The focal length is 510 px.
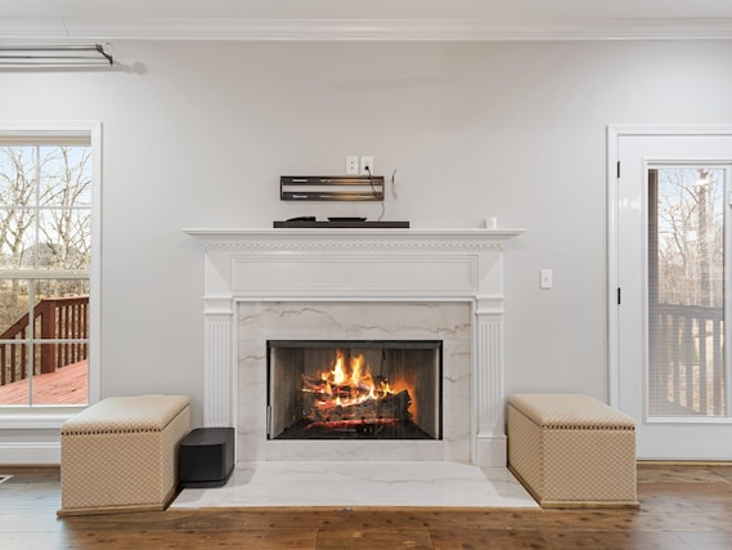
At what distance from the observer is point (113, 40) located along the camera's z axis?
9.65 ft

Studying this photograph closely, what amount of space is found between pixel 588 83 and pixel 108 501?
131 inches

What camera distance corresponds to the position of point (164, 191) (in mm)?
2936

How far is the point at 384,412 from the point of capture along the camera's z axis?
3060 millimetres

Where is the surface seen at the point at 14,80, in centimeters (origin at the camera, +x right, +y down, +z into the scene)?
(-203, -112, 292)

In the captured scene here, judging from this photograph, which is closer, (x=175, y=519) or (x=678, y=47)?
(x=175, y=519)

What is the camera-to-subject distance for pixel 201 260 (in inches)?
116

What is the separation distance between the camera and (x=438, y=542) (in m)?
2.08

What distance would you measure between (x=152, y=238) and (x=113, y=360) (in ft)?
2.38

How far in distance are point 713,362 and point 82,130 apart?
12.8 feet

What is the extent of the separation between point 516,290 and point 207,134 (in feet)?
6.54

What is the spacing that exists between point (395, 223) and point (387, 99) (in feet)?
2.43

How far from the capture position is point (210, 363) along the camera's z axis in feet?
9.47

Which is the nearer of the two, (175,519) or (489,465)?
(175,519)

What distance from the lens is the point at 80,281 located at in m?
3.04

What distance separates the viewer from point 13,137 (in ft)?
9.72

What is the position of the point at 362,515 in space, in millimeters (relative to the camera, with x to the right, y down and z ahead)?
(-18, 1076, 2301)

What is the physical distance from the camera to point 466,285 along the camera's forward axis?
2.92m

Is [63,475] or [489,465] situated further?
[489,465]

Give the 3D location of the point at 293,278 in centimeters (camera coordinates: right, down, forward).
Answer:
(-41, 2, 288)

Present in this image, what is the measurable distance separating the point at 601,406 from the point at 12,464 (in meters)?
3.25
